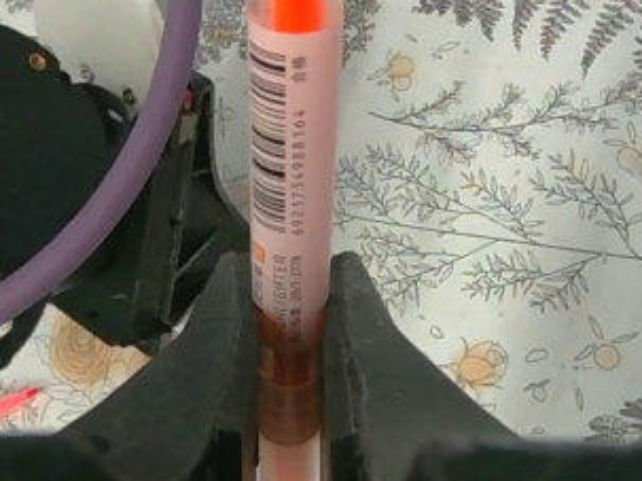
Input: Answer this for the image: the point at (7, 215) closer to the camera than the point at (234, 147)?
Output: yes
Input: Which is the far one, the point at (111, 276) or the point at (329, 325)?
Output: the point at (111, 276)
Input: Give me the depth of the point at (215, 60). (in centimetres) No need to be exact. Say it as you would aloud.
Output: forty-four centimetres
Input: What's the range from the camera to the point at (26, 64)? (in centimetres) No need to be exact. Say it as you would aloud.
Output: twenty centimetres
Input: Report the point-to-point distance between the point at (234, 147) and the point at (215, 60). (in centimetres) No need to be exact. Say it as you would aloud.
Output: five centimetres
